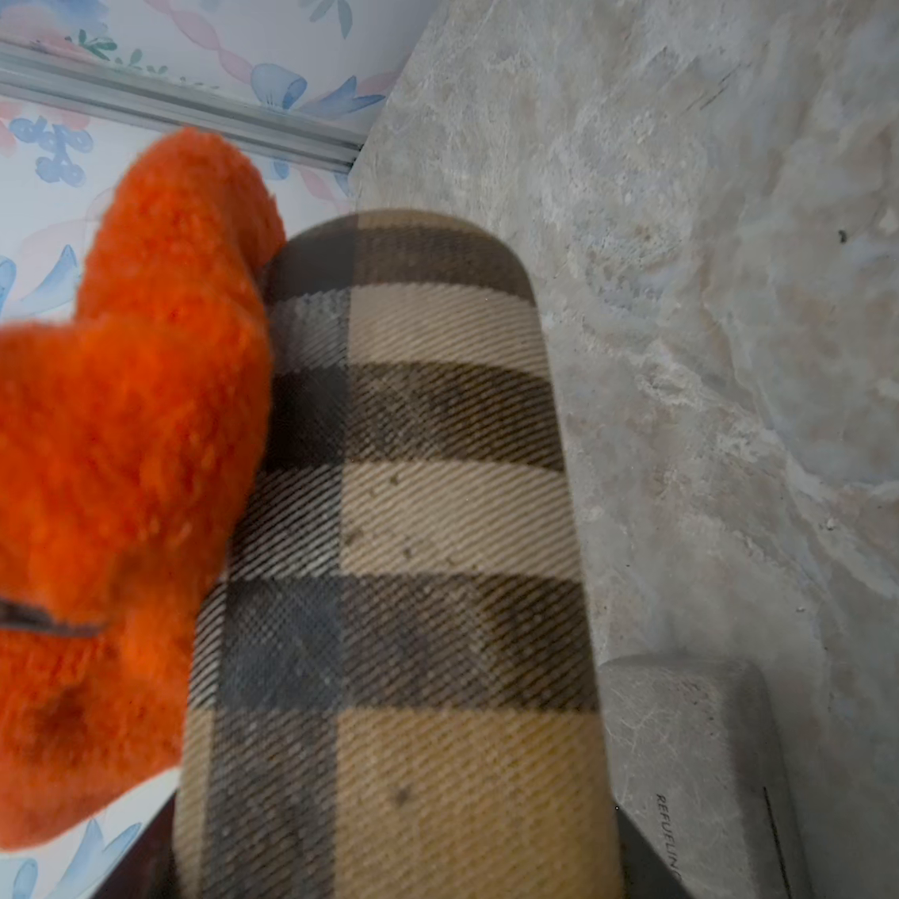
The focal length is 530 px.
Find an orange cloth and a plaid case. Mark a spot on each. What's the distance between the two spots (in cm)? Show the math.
Orange cloth: at (19, 464), depth ≈ 5.2 cm
Plaid case: at (395, 810), depth ≈ 5.9 cm
Difference in the image plane ≈ 5.1 cm
Depth difference = 5.9 − 5.2 = 0.7 cm
Total distance = √(difference in the image plane² + depth difference²) = √(5.1² + 0.7²) = 5.1 cm
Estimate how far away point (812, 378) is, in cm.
20.5
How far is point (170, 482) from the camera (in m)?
0.059
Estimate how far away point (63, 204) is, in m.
0.577
